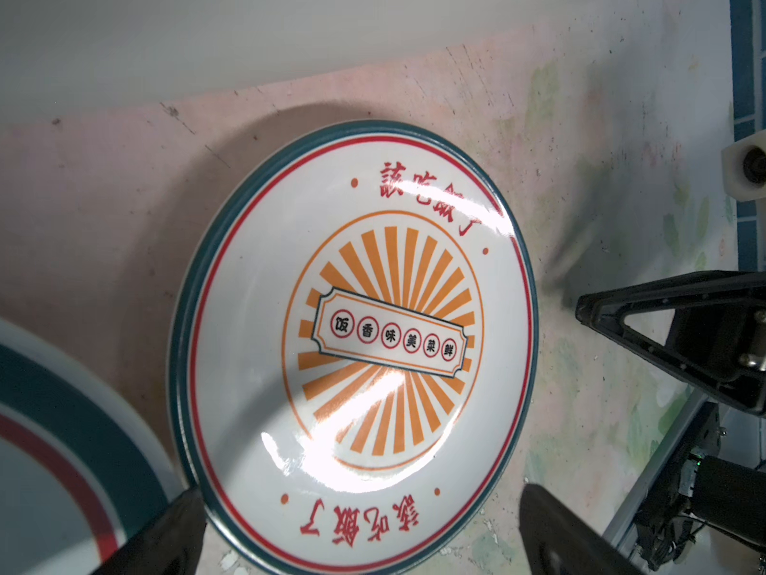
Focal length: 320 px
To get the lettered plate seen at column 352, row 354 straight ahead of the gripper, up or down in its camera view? Up.
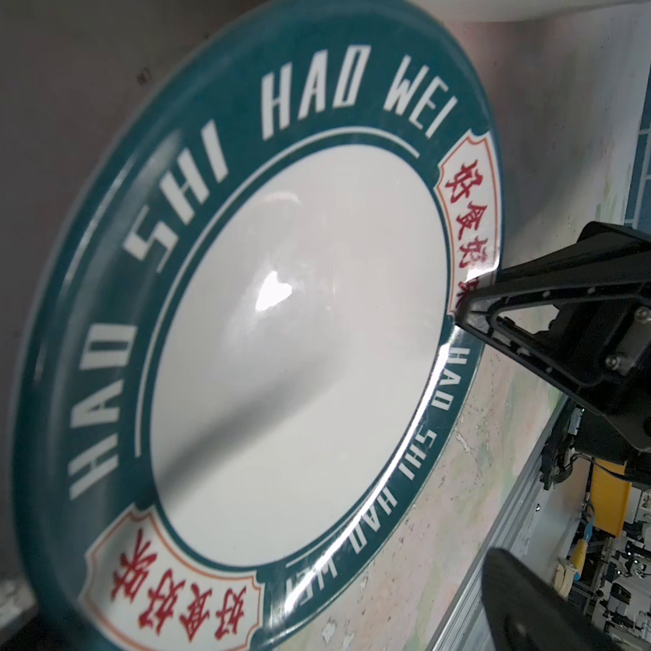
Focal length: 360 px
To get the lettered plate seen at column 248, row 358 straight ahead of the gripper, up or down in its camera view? Up.
